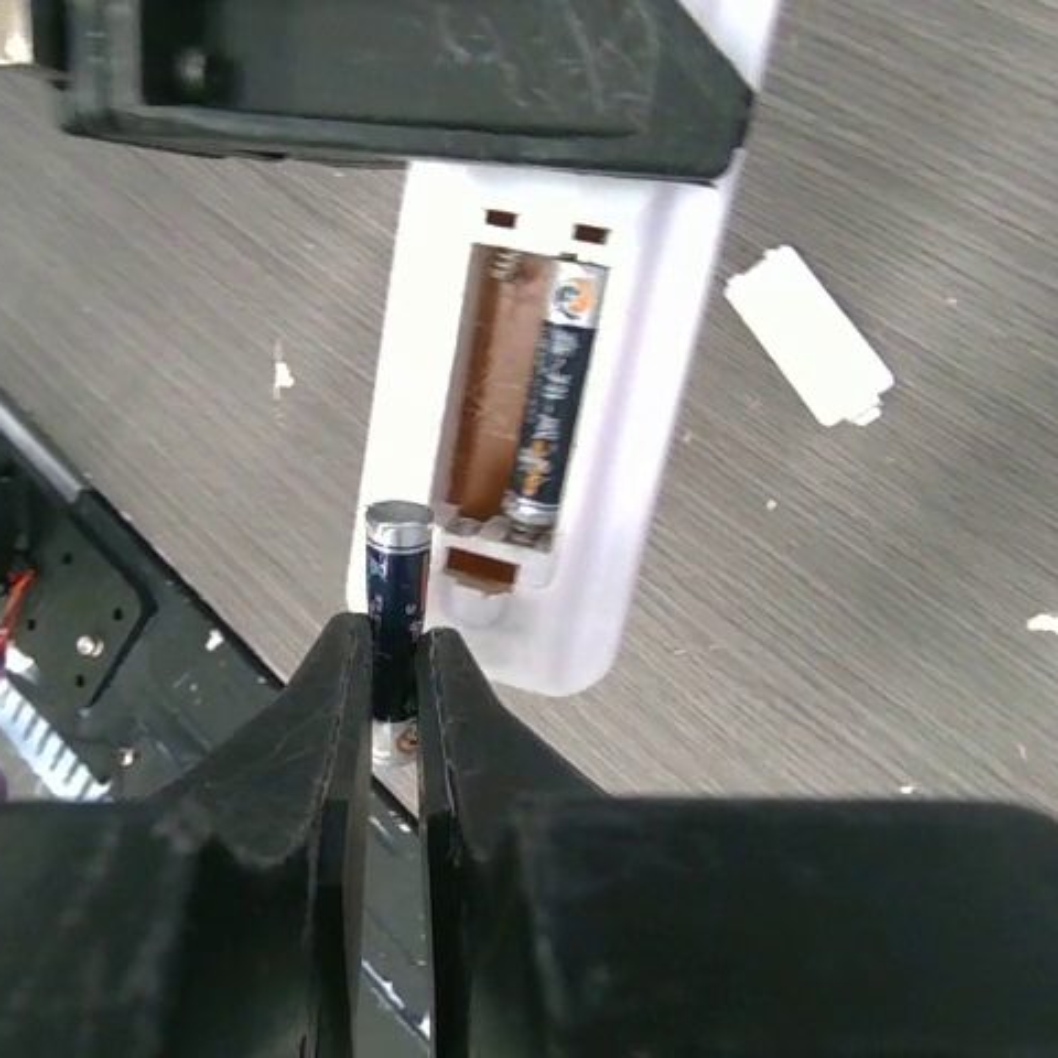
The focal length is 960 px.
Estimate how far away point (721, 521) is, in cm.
31.1
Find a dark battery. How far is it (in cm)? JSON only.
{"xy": [576, 296], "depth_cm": 14.1}
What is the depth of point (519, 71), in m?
0.124
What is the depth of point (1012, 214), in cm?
27.1
